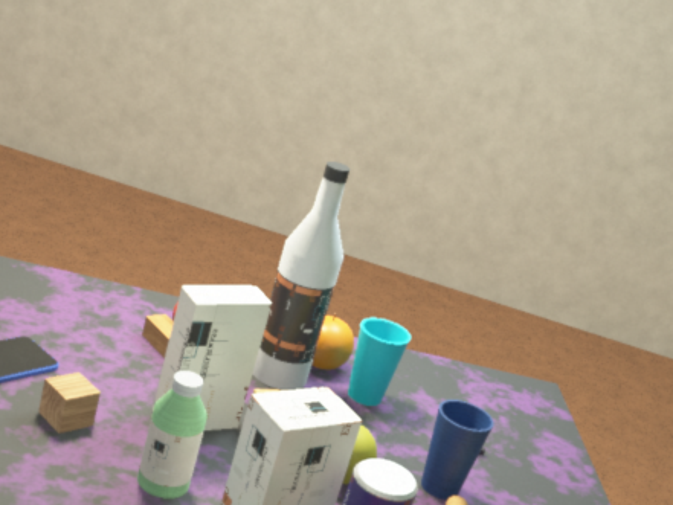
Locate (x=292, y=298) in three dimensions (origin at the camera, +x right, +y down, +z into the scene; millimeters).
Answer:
(-56, 58, 1420)

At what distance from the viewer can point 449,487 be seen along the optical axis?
1321mm

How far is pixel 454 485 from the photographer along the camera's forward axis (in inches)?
52.01

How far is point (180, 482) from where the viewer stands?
1.18 meters

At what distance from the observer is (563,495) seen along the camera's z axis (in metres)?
1.42

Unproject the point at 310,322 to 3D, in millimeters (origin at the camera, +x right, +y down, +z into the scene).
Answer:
(-33, 90, 1435)

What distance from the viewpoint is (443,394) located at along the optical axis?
157.8 cm

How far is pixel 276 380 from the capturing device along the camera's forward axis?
146.1cm

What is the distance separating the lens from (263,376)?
146.6 centimetres

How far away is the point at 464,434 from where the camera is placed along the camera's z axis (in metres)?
1.28

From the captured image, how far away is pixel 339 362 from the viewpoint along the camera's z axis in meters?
1.52
